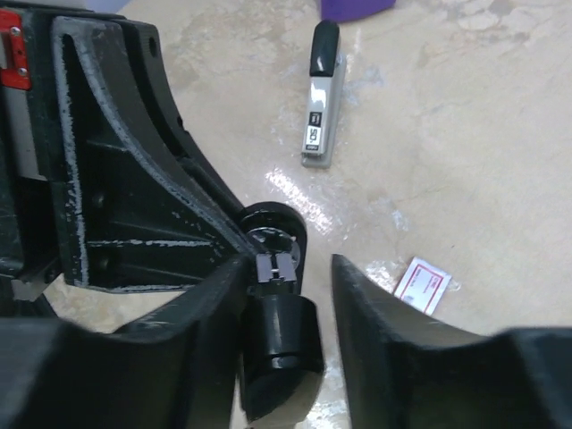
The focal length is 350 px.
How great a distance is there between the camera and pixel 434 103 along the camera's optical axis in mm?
388

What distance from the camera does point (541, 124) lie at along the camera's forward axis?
364 mm

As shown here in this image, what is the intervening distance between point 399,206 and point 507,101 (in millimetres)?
165

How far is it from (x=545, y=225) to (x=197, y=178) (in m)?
0.345

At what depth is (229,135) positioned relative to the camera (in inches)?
16.52

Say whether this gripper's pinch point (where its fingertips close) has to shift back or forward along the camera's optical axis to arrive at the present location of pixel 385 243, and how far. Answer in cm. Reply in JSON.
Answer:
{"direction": "forward", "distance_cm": 21.0}

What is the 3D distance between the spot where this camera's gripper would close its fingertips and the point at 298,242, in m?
0.015

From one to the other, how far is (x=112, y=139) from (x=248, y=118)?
31.8cm

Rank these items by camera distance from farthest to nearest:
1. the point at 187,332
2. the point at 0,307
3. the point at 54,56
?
the point at 0,307, the point at 54,56, the point at 187,332

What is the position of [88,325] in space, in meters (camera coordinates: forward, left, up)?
(0.389, 0.229, -0.118)

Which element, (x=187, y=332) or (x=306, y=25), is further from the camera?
(x=306, y=25)

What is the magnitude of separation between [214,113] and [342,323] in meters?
0.376

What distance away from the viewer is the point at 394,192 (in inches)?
14.61

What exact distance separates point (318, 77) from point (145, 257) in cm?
28.7

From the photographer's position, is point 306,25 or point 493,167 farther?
point 306,25

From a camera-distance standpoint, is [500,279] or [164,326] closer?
[164,326]

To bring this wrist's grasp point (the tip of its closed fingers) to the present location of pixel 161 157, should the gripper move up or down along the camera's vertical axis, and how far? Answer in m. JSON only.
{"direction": "up", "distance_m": 0.040}

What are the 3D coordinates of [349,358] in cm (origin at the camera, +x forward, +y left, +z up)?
(9.9, -1.6, -3.9)

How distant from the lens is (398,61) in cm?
40.8

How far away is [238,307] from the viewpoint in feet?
0.364

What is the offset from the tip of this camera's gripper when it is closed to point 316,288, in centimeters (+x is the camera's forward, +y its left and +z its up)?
(21.1, -2.6, -5.2)

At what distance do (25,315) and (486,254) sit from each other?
50.0 centimetres

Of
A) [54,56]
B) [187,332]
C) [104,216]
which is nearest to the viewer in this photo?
[187,332]

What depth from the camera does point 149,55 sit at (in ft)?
0.441

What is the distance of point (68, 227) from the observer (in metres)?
0.125

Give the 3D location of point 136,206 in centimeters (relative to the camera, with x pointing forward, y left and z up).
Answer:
(13.3, 5.9, 0.5)

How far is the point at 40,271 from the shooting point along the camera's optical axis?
0.126 m
